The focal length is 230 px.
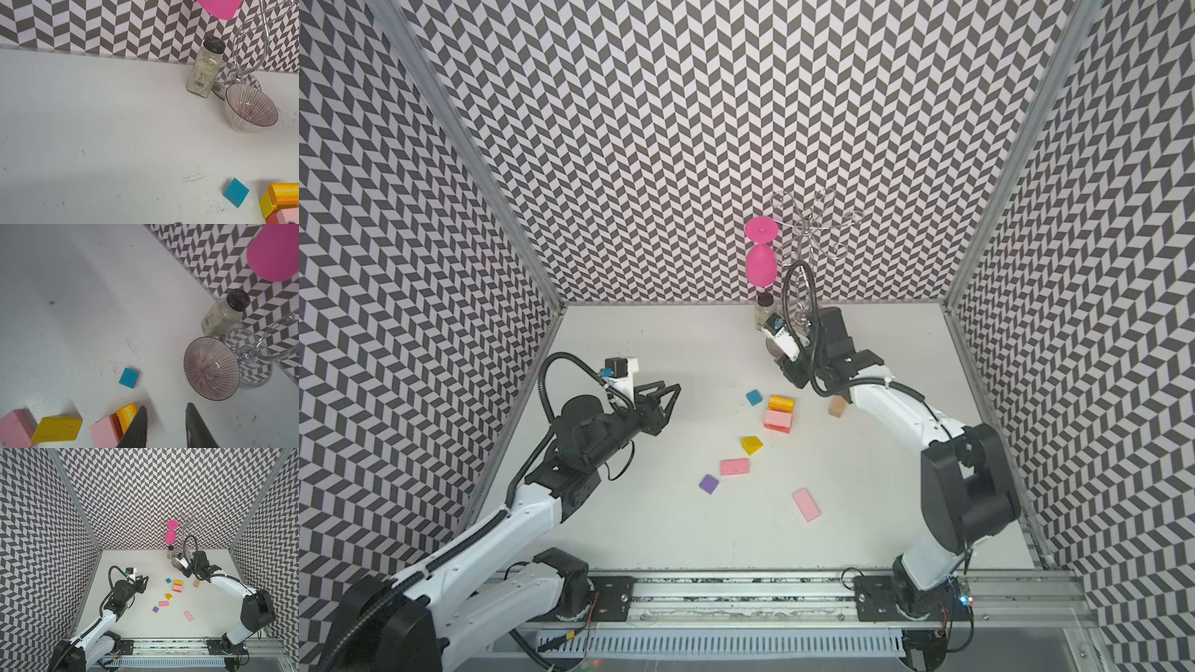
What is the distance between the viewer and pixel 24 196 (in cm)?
31.1

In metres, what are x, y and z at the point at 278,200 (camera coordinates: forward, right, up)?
(0.288, 0.182, -0.122)

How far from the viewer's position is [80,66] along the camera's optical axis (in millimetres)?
474

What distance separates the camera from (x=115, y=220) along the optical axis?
11.76 inches

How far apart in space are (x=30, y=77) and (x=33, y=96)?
1.66 inches

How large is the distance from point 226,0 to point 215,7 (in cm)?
2.2

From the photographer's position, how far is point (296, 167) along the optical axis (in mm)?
389

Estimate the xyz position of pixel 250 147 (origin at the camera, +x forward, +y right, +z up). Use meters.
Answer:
(0.405, 0.192, -0.068)

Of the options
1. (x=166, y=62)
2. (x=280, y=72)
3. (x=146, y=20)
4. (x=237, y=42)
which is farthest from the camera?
(x=280, y=72)

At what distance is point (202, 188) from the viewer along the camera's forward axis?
336mm

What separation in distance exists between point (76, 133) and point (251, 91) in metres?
0.327

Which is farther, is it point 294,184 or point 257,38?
point 257,38

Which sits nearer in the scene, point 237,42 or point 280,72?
point 237,42

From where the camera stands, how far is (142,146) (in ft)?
1.227

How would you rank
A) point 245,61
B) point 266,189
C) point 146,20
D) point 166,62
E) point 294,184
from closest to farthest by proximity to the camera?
point 294,184 → point 266,189 → point 146,20 → point 166,62 → point 245,61

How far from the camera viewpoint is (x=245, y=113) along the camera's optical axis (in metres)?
0.453

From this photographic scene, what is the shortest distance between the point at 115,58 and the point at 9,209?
0.297 meters

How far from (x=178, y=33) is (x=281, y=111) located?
12.46 inches

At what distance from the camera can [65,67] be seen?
0.464 m

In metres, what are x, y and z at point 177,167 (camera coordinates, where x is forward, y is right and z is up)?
(0.357, 0.045, -0.081)

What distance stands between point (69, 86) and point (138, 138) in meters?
0.143

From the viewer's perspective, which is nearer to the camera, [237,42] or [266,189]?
[266,189]

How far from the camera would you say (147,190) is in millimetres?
328
